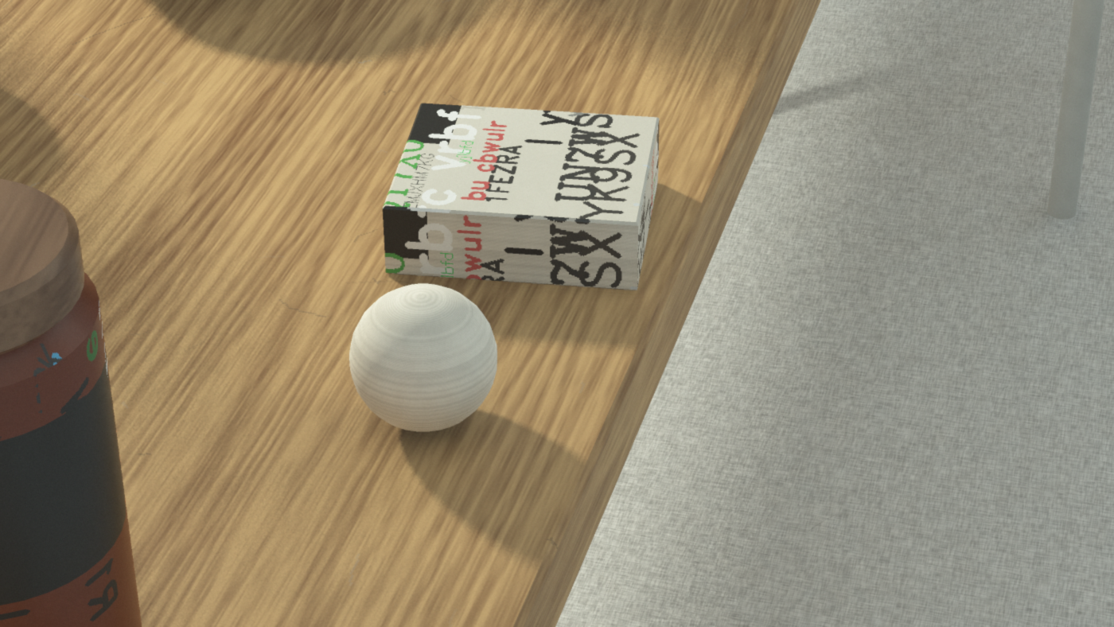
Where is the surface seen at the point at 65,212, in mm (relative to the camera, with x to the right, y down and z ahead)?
(-107, -22, 534)

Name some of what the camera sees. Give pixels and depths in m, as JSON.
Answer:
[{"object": "box", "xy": [523, 196], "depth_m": 0.776}]

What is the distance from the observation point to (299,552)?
2.201 ft

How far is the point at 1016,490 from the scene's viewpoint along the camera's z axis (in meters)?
2.044

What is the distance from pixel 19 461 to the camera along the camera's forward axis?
0.525m

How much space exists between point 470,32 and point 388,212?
0.170m

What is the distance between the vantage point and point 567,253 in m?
0.772

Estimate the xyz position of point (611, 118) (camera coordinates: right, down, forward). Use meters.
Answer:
(0.018, -0.065, 0.817)

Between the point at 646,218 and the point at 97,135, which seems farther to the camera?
the point at 97,135

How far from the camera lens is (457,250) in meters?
0.777

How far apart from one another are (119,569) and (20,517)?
0.131 feet

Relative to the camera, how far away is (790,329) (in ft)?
7.354

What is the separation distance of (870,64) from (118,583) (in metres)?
2.167

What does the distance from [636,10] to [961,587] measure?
1097mm

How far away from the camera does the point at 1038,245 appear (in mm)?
2358

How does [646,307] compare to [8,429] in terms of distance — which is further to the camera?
[646,307]

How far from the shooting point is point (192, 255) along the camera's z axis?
0.795m

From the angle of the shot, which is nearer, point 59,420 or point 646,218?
point 59,420
